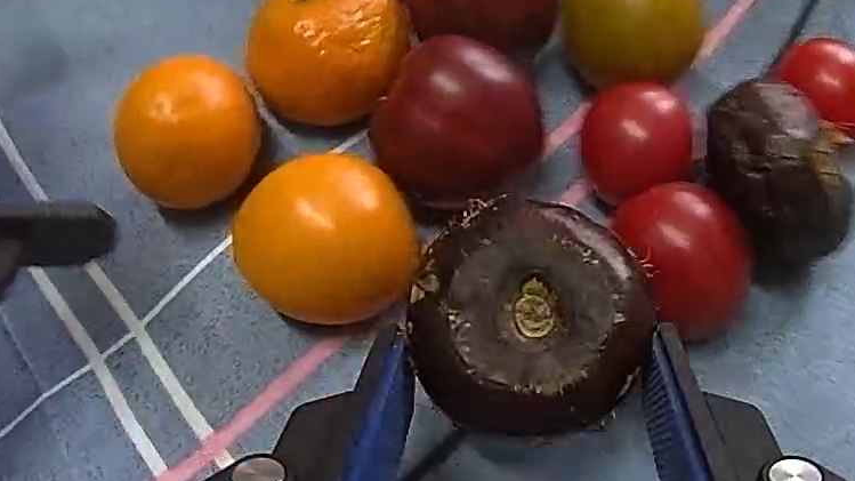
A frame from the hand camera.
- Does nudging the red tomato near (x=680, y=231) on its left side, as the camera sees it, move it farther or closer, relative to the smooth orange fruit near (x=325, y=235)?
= farther
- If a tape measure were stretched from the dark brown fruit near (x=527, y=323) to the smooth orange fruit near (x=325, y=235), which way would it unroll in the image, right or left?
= left
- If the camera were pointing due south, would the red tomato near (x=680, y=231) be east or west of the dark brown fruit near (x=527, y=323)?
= west
